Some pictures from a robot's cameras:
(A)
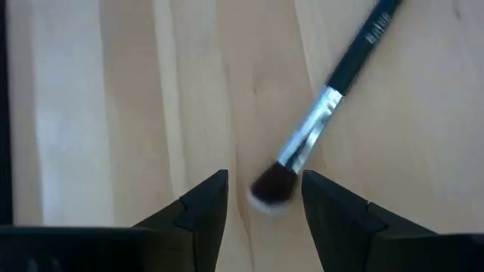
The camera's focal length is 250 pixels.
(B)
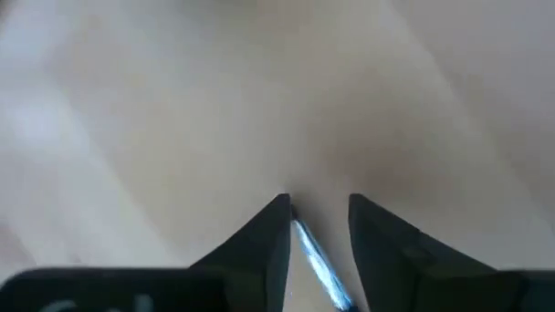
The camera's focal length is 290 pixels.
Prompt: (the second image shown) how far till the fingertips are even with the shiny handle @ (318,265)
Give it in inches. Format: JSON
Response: {"estimate_in": 0.4}

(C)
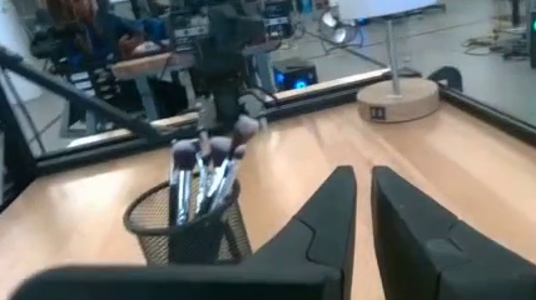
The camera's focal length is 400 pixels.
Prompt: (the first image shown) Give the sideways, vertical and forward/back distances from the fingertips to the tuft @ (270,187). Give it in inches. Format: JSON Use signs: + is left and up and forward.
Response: {"left_in": -0.2, "up_in": -0.6, "forward_in": 0.9}

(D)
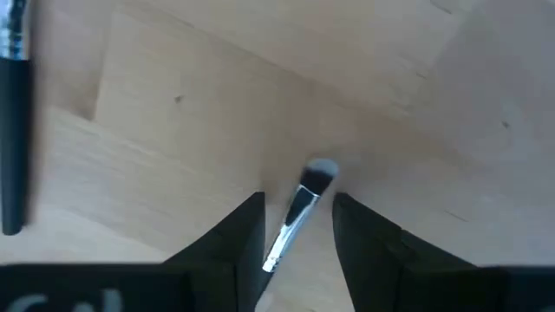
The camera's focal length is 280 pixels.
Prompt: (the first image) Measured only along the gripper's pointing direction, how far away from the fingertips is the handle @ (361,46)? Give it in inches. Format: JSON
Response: {"estimate_in": 1.5}

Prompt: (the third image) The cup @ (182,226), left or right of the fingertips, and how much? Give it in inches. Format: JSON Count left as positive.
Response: {"left_in": 4.8}

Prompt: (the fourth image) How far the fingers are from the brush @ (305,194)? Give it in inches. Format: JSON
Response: {"estimate_in": 0.2}

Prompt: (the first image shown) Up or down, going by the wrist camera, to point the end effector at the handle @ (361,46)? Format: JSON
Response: {"estimate": "up"}

